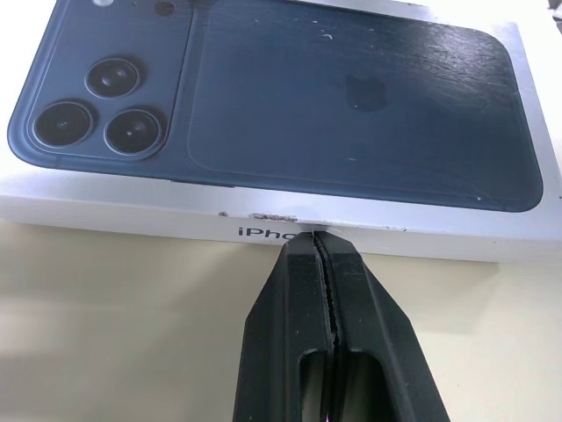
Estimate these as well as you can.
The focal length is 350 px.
What is the distance between the camera and the spot at 435,85 in centimetres? Return JSON.

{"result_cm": 11.5}

What is the distance between the camera and the spot at 247,91 in centimetres? Return JSON.

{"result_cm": 10.3}

What is the distance between the camera and the spot at 324,179 in centimetres? Return JSON.

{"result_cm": 9.5}

What is the distance between the camera and the spot at 378,292 in centimetres? Return JSON.

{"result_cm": 6.9}

What is the distance between the camera and the spot at 212,265 in centimetres? Return JSON.

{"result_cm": 11.4}

What is the distance between the camera and the spot at 152,159 in centimetres? Return JSON.

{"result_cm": 9.2}

